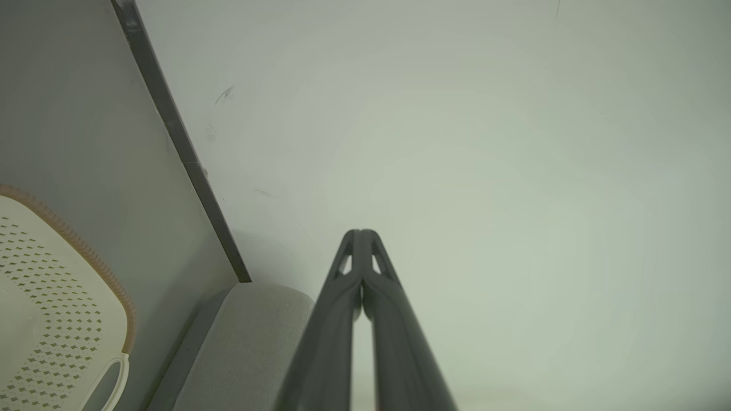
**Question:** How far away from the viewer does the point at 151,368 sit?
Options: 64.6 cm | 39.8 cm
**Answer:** 64.6 cm

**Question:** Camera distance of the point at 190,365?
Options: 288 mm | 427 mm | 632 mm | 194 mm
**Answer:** 632 mm

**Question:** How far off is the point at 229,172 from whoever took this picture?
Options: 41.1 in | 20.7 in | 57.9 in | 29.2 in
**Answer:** 29.2 in

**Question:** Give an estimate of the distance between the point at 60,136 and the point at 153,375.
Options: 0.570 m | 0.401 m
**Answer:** 0.570 m

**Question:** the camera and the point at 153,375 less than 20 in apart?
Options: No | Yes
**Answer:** No

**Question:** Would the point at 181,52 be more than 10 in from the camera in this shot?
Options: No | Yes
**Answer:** Yes

